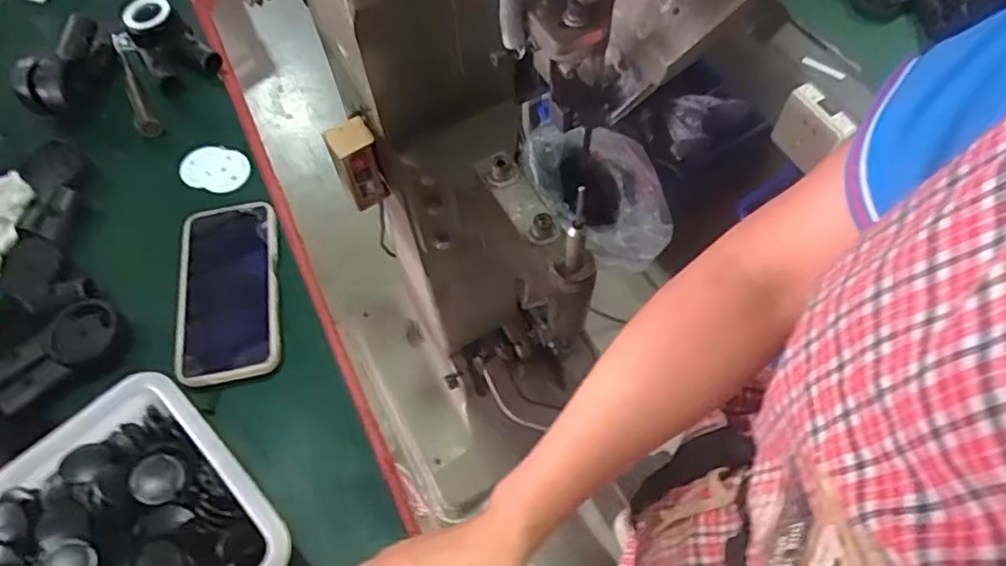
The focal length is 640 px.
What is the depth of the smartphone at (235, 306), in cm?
53.8
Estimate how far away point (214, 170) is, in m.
0.604
